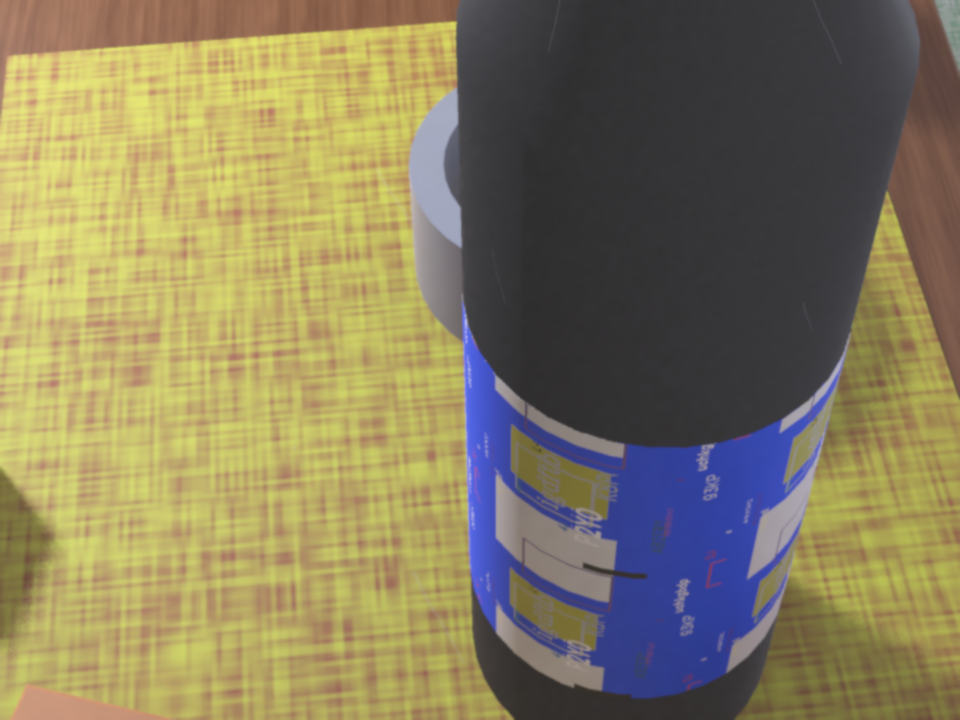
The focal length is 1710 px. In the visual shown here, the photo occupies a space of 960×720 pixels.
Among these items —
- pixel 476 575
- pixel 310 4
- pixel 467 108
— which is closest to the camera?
pixel 467 108

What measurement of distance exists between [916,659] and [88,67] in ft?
1.246

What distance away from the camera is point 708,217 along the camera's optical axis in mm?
303

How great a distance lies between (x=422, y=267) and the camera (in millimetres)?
574

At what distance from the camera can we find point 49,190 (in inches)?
24.45

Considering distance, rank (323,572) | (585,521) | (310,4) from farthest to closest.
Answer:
(310,4), (323,572), (585,521)

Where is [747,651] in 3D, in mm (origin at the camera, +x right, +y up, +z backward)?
(71, -78, -455)

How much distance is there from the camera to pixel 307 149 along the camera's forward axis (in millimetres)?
632

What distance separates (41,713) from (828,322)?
0.768 ft

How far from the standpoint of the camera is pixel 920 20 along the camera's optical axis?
0.674 m

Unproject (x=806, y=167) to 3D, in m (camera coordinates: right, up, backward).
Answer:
(0.057, 0.034, -0.300)

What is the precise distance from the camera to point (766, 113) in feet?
0.964

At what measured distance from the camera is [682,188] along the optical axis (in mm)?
298

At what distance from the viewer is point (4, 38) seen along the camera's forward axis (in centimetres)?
67.3

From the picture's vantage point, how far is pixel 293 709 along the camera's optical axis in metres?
0.493

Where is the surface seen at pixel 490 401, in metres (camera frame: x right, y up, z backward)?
(0.002, -0.009, -0.383)

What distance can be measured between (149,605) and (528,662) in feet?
0.416

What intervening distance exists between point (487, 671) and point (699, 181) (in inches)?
9.08

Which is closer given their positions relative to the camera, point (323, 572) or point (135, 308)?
point (323, 572)

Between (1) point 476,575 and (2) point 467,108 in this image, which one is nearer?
(2) point 467,108

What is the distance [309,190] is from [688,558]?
10.69 inches

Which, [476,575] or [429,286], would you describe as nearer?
[476,575]

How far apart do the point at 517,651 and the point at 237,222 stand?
0.727 ft
